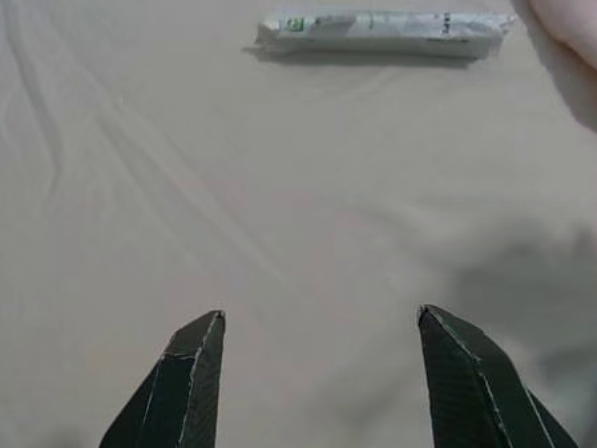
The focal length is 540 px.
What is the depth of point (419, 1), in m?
0.344
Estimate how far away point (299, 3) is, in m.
0.340
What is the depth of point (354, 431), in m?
0.208
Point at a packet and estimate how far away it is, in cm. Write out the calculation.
Position in the image: (382, 29)
Edge pixels: (257, 31), (504, 36)
Span in pixels = sqrt((504 - 257)^2 + (36 - 31)^2) = 247 px
True span ≈ 14.3 cm
Distance from the camera = focal length * true span / span in pixels = 540 * 14.3 / 247 = 31.3 cm
